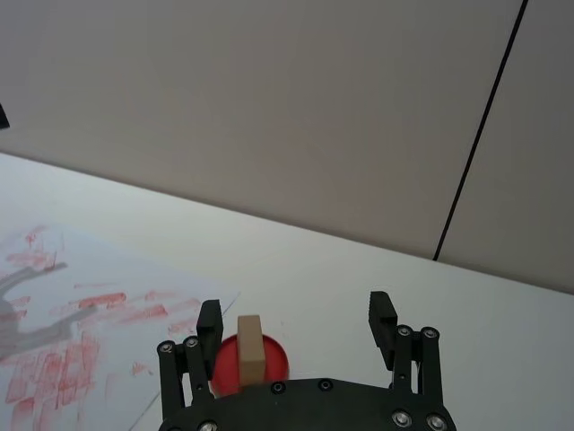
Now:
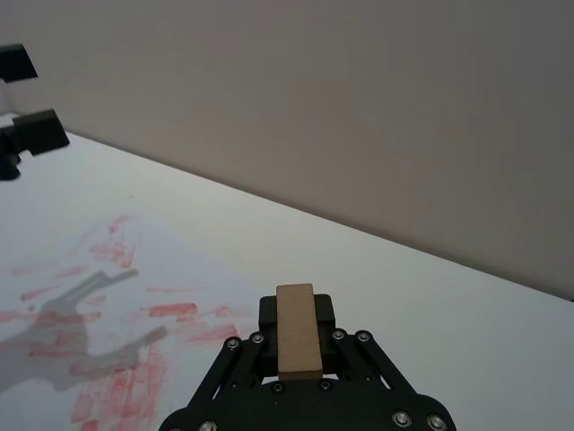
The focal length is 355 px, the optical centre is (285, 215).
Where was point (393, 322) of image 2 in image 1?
[298, 288]
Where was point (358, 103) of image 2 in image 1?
[257, 113]
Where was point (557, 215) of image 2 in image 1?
[410, 192]
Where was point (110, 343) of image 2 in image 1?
[40, 334]
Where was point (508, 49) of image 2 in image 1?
[359, 70]
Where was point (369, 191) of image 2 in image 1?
[274, 187]
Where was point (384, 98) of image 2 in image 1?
[277, 108]
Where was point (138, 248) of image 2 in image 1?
[61, 252]
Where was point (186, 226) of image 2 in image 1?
[109, 230]
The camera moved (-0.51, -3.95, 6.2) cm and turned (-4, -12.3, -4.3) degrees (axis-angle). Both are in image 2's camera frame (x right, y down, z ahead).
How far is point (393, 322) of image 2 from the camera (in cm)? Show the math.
Same point in image 1: (298, 288)
Lens distortion: small
Corrected for the turn = (298, 288) rotated by (4, 12.3, 4.3) degrees = (371, 268)
Disparity in y = 268 − 322 = -54 px
Pixels from centre = 268 − 215 = 53 px
Depth = (focal length × move down − pixels from centre × move ahead) ÷ disparity = (355 × (-3.95) − 53 × 6.2) ÷ (-54) = (-1402.25 − 328.6) ÷ (-54) = -1730.85 ÷ (-54) = 32.1 cm
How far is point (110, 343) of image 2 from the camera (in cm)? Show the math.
Same point in image 1: (40, 334)
Lens distortion: small
Corrected for the turn = (40, 334) rotated by (4, 12.3, 4.3) degrees = (136, 282)
Disparity in y = 282 − 343 = -61 px
Pixels from centre = 282 − 215 = 67 px
Depth = (focal length × move down − pixels from centre × move ahead) ÷ disparity = (355 × (-3.95) − 67 × 6.2) ÷ (-61) = (-1402.25 − 415.4) ÷ (-61) = -1817.65 ÷ (-61) = 29.8 cm
